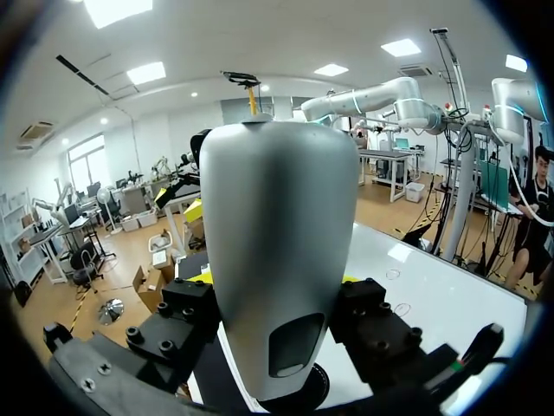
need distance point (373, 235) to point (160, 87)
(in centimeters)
~395.5 centimeters

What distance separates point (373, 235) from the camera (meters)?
About 0.565 meters from the camera.

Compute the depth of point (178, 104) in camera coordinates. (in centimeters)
Around 369.9 centimeters.

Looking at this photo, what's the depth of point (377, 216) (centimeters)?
Around 223.6 centimeters.

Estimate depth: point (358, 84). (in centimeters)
About 422.1 centimeters from the camera.

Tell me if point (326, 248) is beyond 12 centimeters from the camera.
No.

